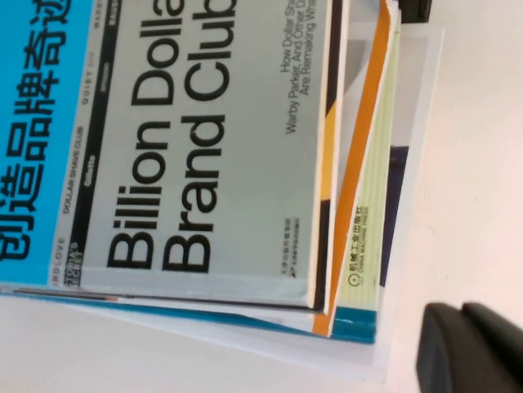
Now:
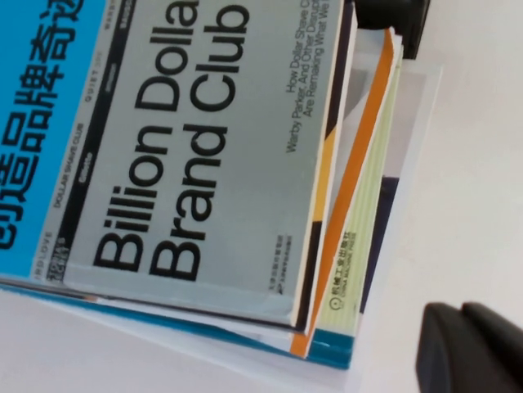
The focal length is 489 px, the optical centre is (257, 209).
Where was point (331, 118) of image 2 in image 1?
[330, 94]
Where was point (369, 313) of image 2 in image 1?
[390, 285]
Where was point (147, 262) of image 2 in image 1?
[159, 258]
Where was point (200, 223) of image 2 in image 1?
[207, 214]
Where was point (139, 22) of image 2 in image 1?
[127, 17]
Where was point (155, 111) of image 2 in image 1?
[152, 106]
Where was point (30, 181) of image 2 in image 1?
[38, 190]
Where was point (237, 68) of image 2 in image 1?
[229, 53]
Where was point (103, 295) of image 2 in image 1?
[121, 294]
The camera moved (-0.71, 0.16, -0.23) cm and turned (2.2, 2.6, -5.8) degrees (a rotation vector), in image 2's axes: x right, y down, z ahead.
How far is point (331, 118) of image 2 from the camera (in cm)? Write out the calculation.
Match in image 1: (330, 94)
Lens distortion: small
Without the rotation = (330, 94) rotated by (-2.2, -2.6, 5.8) degrees = (317, 121)
Disparity in x = 317 − 331 = -14 px
Pixels from centre = 317 − 257 = 60 px
Depth = (focal length × move right − pixels from centre × move ahead) / disparity = (489 × (-0.71) − 60 × (-0.23)) / (-14) = (-347.19 − (-13.8)) / (-14) = -333.39 / (-14) = 23.8 cm
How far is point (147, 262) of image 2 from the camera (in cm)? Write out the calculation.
Match in image 1: (159, 258)
Lens distortion: small
Without the rotation = (159, 258) rotated by (-2.2, -2.6, 5.8) degrees = (130, 266)
Disparity in x = 130 − 147 = -17 px
Pixels from centre = 130 − 257 = -127 px
Depth = (focal length × move right − pixels from centre × move ahead) / disparity = (489 × (-0.71) − (-127) × (-0.23)) / (-17) = (-347.19 − 29.21) / (-17) = -376.4 / (-17) = 22.1 cm
